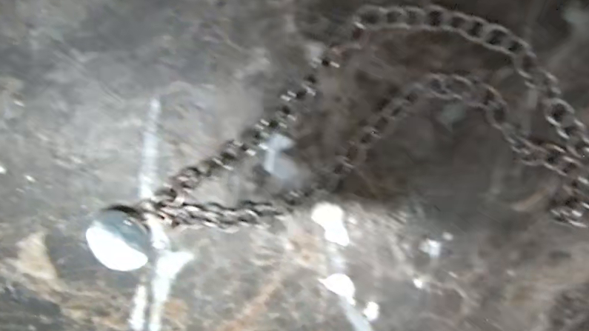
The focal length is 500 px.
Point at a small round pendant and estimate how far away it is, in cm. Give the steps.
Pixel: (117, 232)
Edge pixels: (85, 238), (150, 238)
Span in the image = 150 - 85 = 65 px
Physical span ~ 1.9 cm
Distance from the camera = focal length * physical span / span in the image = 500 * 1.9 / 65 = 14.6 cm
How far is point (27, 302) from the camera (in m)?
0.15
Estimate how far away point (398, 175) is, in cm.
13.1
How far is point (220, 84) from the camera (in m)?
0.13
